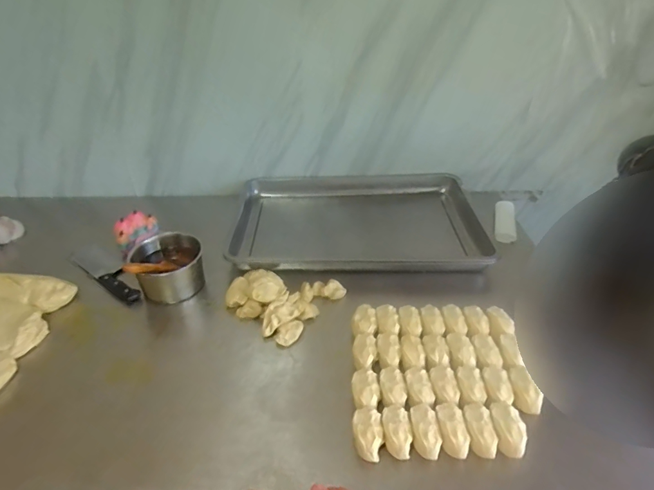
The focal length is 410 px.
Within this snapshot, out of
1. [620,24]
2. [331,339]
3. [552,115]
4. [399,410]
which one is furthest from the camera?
[552,115]

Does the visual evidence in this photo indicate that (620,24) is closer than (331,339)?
No

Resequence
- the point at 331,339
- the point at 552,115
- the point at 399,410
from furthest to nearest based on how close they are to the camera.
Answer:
the point at 552,115
the point at 331,339
the point at 399,410

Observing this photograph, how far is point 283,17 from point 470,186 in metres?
0.718

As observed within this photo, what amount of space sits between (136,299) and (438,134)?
35.90 inches

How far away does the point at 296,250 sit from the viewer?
4.190 ft

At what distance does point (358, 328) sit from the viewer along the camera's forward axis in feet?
2.565

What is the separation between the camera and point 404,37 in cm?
103.0

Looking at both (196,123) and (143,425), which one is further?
(196,123)

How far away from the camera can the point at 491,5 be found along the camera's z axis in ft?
3.165

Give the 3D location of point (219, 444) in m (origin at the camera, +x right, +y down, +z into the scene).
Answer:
(-0.167, 0.311, 0.628)

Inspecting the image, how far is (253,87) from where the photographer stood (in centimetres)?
113.7

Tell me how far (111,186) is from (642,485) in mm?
1576

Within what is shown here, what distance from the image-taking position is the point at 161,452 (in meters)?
0.616

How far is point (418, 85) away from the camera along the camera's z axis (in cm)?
109.6

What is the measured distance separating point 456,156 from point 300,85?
494 mm

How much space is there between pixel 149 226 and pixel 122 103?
438mm

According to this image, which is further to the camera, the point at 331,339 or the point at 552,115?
the point at 552,115

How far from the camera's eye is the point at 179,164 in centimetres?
130.6

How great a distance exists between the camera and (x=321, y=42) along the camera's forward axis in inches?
41.63

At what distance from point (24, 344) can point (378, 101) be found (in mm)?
1028

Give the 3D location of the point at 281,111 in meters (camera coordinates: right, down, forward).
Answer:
(-0.132, -0.383, 1.175)

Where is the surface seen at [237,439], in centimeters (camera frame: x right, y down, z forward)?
(-14.0, 30.3, 63.2)
